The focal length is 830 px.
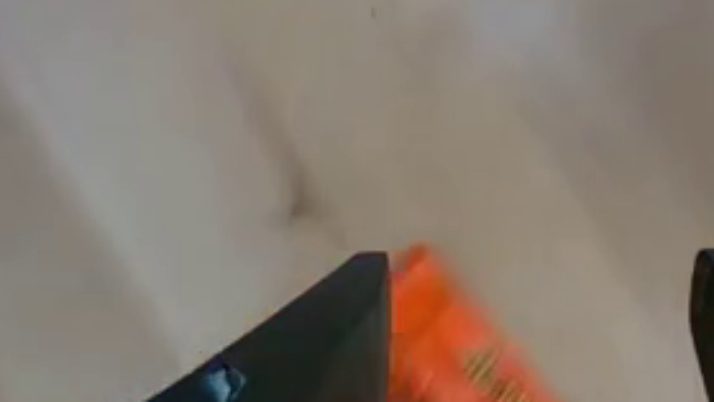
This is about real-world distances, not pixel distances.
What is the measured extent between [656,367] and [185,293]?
0.097m

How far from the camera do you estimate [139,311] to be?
187 millimetres

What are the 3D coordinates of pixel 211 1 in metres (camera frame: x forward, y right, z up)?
(0.171, -0.028, 0.040)

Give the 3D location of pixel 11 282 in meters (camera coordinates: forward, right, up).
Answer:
(0.197, -0.074, -0.017)

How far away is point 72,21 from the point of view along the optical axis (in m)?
0.181

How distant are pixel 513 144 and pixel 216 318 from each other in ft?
0.238

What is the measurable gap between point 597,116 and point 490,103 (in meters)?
0.020

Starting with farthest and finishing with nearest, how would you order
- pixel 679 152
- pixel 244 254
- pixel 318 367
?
1. pixel 244 254
2. pixel 679 152
3. pixel 318 367

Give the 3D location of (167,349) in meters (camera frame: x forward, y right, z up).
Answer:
(0.187, -0.039, -0.031)

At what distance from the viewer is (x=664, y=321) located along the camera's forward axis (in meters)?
0.151

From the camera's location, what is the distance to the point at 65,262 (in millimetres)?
191

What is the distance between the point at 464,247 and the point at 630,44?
0.163ft

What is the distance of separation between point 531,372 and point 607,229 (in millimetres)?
32

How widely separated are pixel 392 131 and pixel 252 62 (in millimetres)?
32

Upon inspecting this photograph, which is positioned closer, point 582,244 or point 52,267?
point 582,244

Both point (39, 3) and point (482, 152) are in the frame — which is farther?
point (39, 3)

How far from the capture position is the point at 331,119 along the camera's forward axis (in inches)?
6.55

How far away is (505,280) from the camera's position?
0.160 m

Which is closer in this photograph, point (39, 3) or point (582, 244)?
point (582, 244)

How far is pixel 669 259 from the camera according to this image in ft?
0.490

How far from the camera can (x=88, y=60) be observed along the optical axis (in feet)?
0.596

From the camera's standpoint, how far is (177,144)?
178mm

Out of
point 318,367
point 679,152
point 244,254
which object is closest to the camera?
point 318,367
